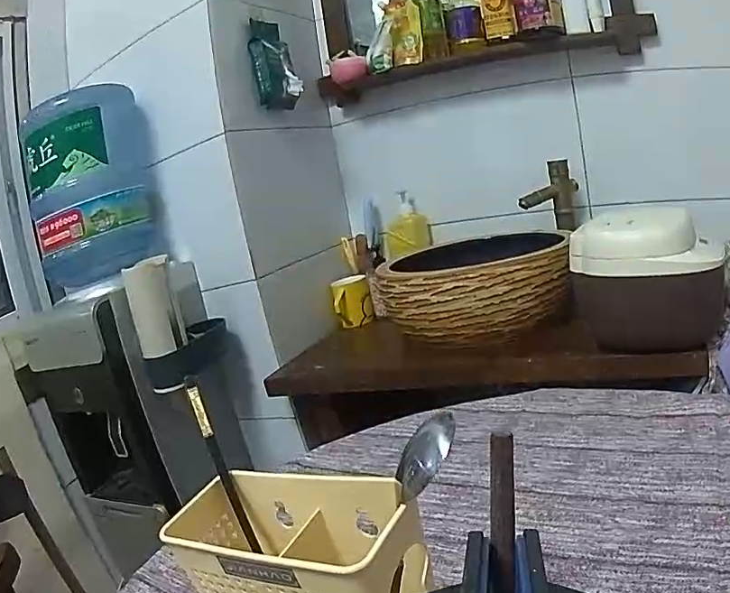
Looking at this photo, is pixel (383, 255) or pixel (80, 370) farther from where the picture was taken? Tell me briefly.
My answer is pixel (383, 255).

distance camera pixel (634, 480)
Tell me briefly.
It's roughly 43.7cm from the lens.

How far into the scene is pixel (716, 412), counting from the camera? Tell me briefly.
49.8cm, roughly.

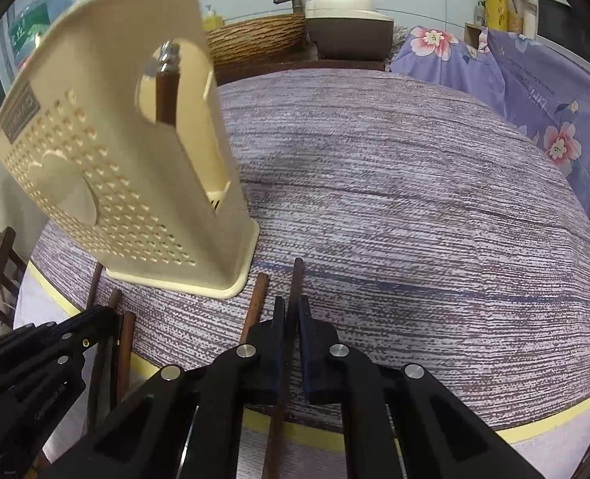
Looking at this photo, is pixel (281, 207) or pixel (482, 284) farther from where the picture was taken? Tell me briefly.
My answer is pixel (281, 207).

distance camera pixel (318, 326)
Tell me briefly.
It's roughly 9.6cm from the lens.

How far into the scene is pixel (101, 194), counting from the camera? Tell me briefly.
7.3cm, roughly.

